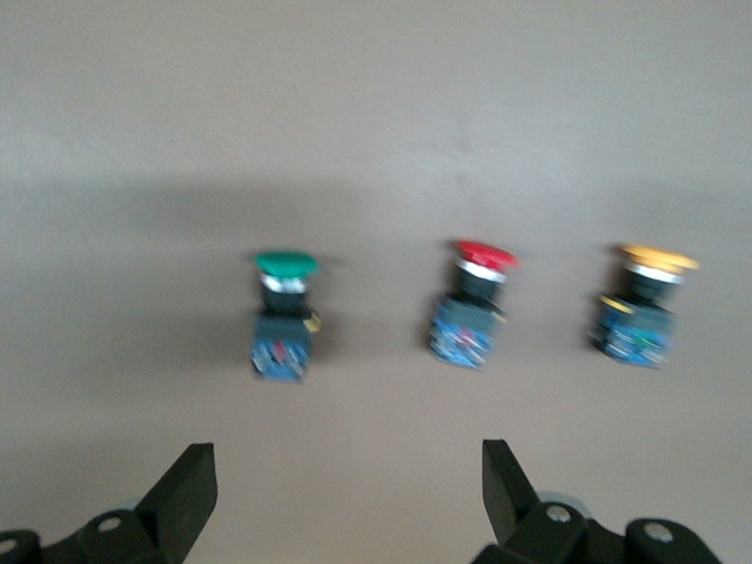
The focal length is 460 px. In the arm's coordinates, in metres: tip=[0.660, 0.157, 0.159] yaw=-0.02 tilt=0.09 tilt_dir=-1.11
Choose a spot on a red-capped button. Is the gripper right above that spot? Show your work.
Red-capped button: pixel (484, 255)
Where the gripper would land: (351, 329)
Error right in the image: about 0.083 m
Error up in the image: about 0.052 m
Image right, in the arm's axes = (cos(yaw), sin(yaw)) = (cos(-0.02), sin(-0.02)) = (1.000, -0.020)
Image up, in the arm's axes = (-sin(yaw), cos(yaw)) = (0.020, 1.000)
Move = error right * image right + error up * image up = 0.083 * (1.000, -0.020) + 0.052 * (0.020, 1.000) = (0.084, 0.050) m
Target = tip + move = (0.660, 0.157) + (0.084, 0.050) = (0.744, 0.207) m
Distance to move = sqrt(0.084^2 + 0.050^2) = 0.098 m
Lined up (within 0.02 m)? 0.098 >= 0.02, so no
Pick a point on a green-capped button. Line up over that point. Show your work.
Green-capped button: pixel (277, 263)
Where the gripper would land: (351, 329)
Error right in the image: about -0.042 m
Error up in the image: about 0.049 m
Image right, in the arm's axes = (cos(yaw), sin(yaw)) = (cos(-0.02), sin(-0.02)) = (1.000, -0.020)
Image up, in the arm's axes = (-sin(yaw), cos(yaw)) = (0.020, 1.000)
Move = error right * image right + error up * image up = -0.042 * (1.000, -0.020) + 0.049 * (0.020, 1.000) = (-0.041, 0.050) m
Target = tip + move = (0.660, 0.157) + (-0.041, 0.050) = (0.619, 0.207) m
Distance to move = sqrt((-0.041)^2 + 0.050^2) = 0.065 m
Lined up before the move (within 0.02 m)? 0.065 >= 0.02, so no
